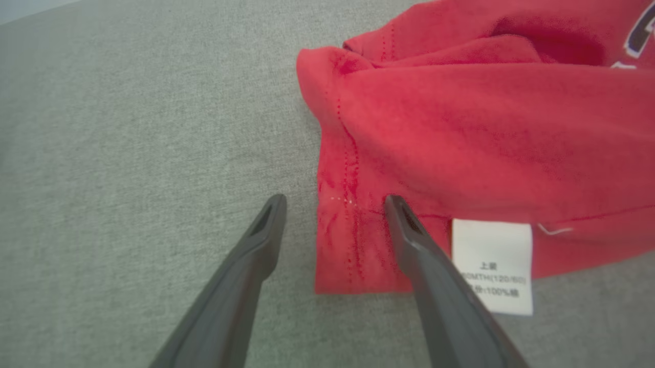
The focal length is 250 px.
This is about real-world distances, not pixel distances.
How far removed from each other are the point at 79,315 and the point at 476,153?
0.578 feet

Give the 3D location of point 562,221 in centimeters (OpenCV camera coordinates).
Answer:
(9.5, 1.1, 9.5)

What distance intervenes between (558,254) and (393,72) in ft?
0.339

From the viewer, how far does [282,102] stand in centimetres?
13.0

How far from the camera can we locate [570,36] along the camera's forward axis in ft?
0.329

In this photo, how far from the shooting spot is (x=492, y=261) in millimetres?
93

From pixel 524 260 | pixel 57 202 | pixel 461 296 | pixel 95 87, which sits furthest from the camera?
pixel 95 87

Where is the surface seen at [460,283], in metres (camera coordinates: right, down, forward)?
(0.037, 0.025, 0.067)

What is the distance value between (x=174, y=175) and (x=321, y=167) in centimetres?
7.1

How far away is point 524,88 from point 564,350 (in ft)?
0.346

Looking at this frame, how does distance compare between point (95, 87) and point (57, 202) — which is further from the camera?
point (95, 87)

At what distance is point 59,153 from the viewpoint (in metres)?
0.125

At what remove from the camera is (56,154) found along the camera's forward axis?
125mm

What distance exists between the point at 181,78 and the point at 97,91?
0.183ft

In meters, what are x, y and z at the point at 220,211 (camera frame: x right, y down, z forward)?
(-0.048, 0.008, 0.108)

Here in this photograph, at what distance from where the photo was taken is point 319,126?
0.404 ft

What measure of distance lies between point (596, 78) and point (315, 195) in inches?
5.02

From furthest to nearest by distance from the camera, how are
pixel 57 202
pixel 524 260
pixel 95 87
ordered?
pixel 95 87 → pixel 57 202 → pixel 524 260

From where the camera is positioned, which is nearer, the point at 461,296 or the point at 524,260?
the point at 461,296

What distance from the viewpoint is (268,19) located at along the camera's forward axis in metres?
0.165

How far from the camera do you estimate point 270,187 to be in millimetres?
112

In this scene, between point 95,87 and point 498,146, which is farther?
point 95,87

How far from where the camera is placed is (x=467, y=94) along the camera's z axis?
0.098 meters
